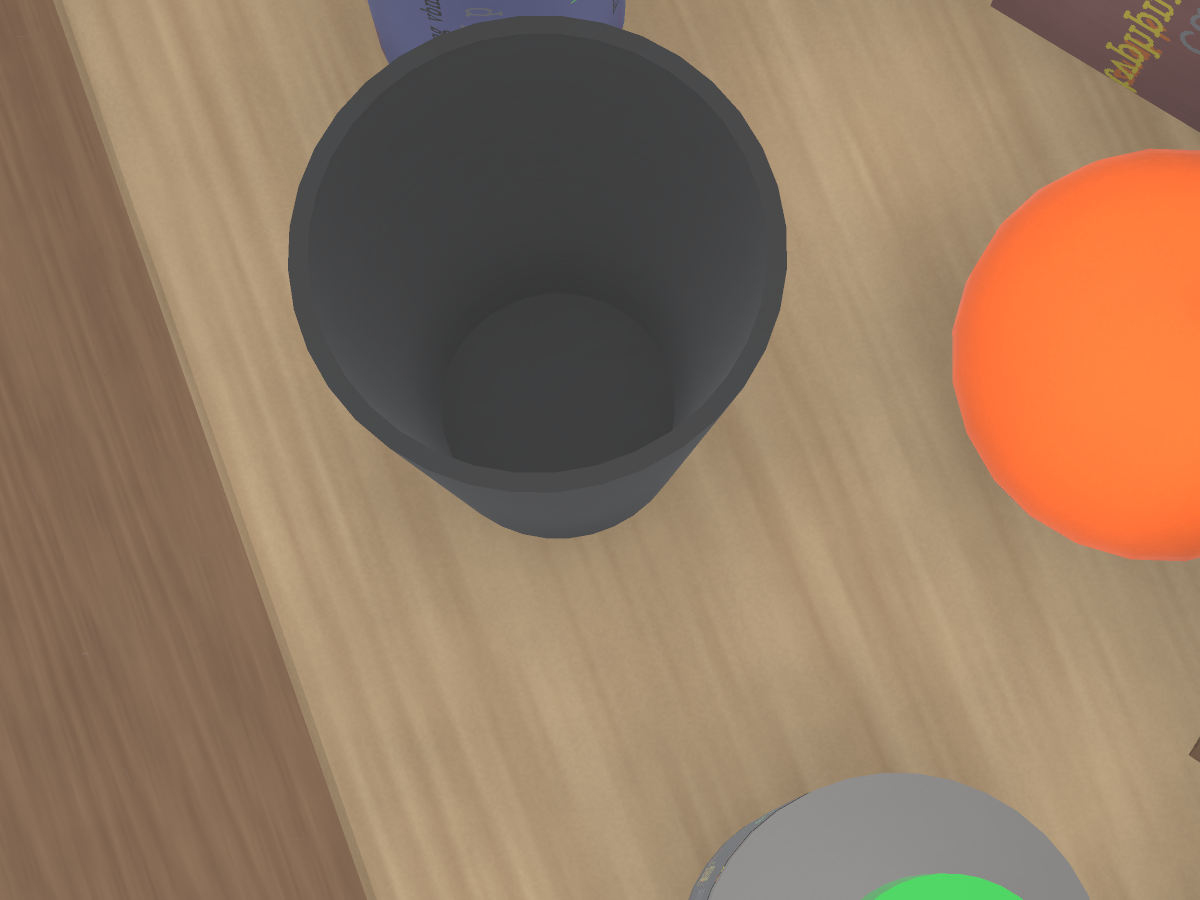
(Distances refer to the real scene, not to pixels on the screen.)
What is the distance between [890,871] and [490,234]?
0.156 meters

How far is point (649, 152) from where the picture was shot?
0.336m

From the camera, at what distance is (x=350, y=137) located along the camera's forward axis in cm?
30.9

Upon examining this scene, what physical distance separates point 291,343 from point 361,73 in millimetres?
61

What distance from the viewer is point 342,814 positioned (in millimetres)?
390

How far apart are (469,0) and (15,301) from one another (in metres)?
1.001

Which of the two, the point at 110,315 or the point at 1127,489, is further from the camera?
the point at 110,315

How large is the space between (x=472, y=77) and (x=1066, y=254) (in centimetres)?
10.8

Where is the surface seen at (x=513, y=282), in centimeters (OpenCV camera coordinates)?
(-1.7, -3.3, 39.7)

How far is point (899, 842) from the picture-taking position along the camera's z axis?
0.897 feet

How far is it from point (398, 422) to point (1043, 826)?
0.153 m

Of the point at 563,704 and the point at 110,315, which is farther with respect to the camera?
the point at 110,315

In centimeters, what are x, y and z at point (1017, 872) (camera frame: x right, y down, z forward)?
(5.8, 5.8, 27.5)

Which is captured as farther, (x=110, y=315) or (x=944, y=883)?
(x=110, y=315)

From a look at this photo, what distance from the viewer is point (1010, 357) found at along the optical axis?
1.149 feet

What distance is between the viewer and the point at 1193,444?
337 mm

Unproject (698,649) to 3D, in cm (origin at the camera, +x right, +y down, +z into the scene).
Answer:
(2.0, 4.0, 39.5)

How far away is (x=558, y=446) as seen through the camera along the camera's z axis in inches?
15.74

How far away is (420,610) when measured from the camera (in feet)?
1.303

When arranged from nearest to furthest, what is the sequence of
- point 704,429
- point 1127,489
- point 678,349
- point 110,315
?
point 704,429, point 1127,489, point 678,349, point 110,315

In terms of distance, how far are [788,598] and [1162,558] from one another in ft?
0.242

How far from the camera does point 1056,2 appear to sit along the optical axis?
405 mm

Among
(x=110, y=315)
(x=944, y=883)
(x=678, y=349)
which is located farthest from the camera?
(x=110, y=315)
